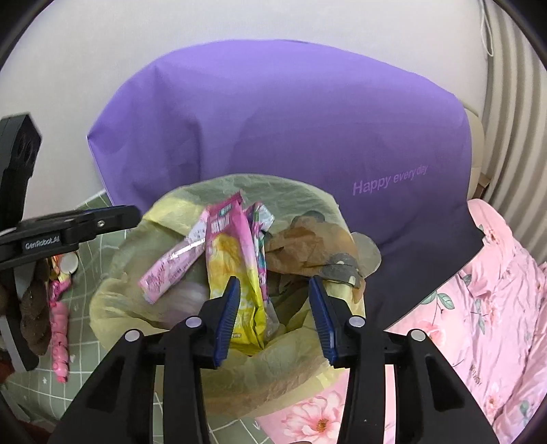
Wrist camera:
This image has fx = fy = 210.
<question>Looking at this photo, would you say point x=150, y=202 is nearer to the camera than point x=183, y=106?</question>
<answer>Nope</answer>
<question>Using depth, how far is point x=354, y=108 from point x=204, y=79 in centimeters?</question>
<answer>About 23.1 centimetres apart.</answer>
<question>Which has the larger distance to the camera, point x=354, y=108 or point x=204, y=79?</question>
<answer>I'd go with point x=354, y=108.</answer>
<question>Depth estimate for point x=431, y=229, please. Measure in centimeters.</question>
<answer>Somewhere near 50.5 centimetres.</answer>
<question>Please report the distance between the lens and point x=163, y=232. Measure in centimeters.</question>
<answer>It's about 19.4 centimetres away.</answer>
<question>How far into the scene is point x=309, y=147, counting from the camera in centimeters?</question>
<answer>I'd estimate 28.3 centimetres.</answer>
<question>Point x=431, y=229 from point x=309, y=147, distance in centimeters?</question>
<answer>Straight line: 49.3 centimetres.</answer>
